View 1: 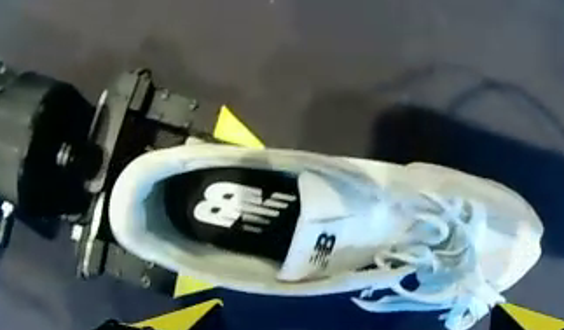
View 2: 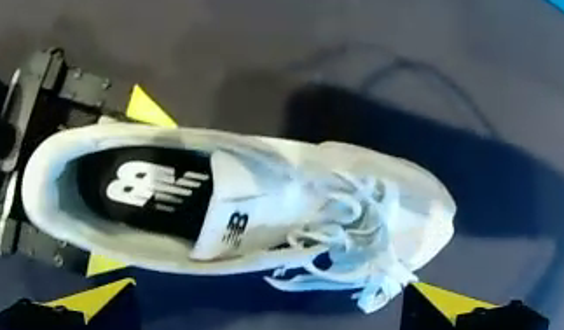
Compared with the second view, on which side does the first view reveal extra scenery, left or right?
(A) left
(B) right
A
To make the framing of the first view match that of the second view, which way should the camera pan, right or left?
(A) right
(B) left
A
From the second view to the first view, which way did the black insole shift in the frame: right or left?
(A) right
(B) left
A
